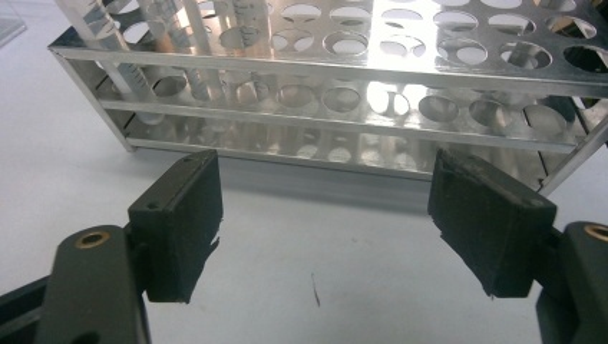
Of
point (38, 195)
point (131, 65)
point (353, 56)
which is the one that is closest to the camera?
point (353, 56)

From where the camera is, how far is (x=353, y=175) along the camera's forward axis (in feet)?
0.590

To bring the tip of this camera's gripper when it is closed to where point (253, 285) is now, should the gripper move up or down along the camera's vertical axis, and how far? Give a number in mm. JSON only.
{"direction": "down", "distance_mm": 46}

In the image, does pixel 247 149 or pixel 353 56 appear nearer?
pixel 353 56

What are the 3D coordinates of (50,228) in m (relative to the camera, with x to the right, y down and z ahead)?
(-0.136, 0.031, 0.166)

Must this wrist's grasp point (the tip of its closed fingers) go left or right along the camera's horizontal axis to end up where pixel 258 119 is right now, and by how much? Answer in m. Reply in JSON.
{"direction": "left", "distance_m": 0.031}

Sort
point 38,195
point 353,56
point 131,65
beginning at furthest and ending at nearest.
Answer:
point 38,195
point 131,65
point 353,56

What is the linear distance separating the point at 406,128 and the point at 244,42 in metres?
0.081

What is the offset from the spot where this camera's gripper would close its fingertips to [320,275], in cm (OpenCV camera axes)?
(-0.1, 4.2, 3.3)

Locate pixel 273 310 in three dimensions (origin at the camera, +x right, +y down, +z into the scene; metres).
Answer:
(-0.013, 0.061, 0.137)

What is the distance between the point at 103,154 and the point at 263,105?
0.119 meters

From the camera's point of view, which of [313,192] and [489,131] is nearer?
[489,131]

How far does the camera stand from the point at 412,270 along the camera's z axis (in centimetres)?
14.5

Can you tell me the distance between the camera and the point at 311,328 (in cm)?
13.2

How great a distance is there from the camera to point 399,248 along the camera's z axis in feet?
0.498

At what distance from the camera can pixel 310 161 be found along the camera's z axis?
6.88 inches

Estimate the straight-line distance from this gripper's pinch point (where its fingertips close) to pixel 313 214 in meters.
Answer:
0.056

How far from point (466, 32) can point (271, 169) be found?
0.388 feet

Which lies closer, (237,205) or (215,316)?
(215,316)

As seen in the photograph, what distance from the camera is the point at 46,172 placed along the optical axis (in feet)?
0.623

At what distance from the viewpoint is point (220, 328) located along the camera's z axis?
13.3cm

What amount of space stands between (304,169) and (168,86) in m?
0.088

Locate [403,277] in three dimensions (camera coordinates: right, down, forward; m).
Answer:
(0.046, 0.049, 0.143)

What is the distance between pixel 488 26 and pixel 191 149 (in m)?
0.166

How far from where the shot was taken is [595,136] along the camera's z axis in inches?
4.94

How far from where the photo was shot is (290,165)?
186mm

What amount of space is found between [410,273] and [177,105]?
0.140 metres
